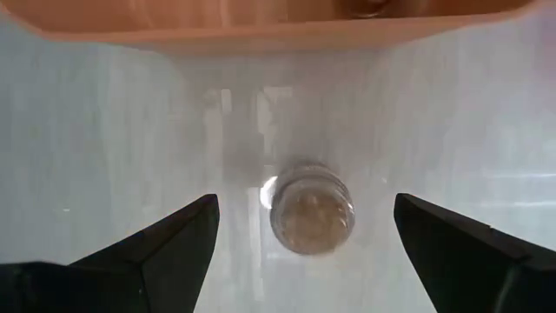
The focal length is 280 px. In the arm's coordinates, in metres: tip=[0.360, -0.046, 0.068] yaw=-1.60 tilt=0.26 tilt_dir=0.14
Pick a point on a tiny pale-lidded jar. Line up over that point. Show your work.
Tiny pale-lidded jar: pixel (310, 209)
Where the gripper would land: (305, 175)
Offset right in the image ≈ 0.001 m
Offset up in the image ≈ -0.013 m
Image right, in the arm's axes = (cos(yaw), sin(yaw)) = (cos(-1.60), sin(-1.60)) = (-0.029, -1.000)
Image up, in the arm's axes = (-sin(yaw), cos(yaw)) = (1.000, -0.029)
Move = offset right · image right + offset up · image up = 0.001 · (-0.029, -1.000) + (-0.013) · (1.000, -0.029) = (-0.013, -0.001) m
New position = tip + move = (0.360, -0.046) + (-0.013, -0.001) = (0.347, -0.047) m
Distance to move = √((-0.013)² + (-0.001)²) = 0.013 m
Lined up before moving (within 0.02 m)? 0.013 < 0.02, so yes
